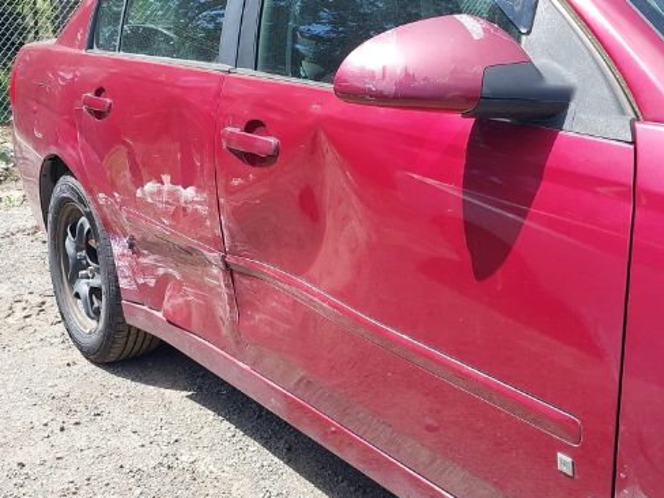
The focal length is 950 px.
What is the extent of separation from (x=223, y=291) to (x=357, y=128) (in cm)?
84

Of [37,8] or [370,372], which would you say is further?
[37,8]

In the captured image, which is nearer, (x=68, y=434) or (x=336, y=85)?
(x=336, y=85)

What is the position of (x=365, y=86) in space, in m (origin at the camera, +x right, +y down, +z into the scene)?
(0.06, -0.31, 1.83)

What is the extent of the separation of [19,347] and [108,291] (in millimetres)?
795

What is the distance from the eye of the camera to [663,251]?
1529 millimetres

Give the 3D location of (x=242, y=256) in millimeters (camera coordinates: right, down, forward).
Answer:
(-247, 20, 2632)

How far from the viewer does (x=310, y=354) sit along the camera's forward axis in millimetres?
2434

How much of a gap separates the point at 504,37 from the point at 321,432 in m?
1.17

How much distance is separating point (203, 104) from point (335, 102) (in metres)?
0.62

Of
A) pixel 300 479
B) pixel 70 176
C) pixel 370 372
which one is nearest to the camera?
pixel 370 372

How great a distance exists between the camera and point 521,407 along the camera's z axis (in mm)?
1809

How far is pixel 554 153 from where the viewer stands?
5.64 feet

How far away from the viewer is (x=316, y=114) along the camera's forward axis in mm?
2288

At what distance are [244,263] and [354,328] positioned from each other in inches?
20.4

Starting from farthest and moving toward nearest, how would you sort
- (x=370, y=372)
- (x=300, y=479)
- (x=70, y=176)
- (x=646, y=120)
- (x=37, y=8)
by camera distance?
(x=37, y=8)
(x=70, y=176)
(x=300, y=479)
(x=370, y=372)
(x=646, y=120)

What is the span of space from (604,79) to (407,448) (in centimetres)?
94

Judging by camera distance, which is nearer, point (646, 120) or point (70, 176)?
point (646, 120)

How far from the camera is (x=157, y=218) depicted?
121 inches

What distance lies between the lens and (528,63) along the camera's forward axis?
1769 mm

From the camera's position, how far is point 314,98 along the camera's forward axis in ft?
7.62

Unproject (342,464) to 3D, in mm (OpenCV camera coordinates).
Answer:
(33, 692, 3060)

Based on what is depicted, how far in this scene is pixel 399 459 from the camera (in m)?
2.22
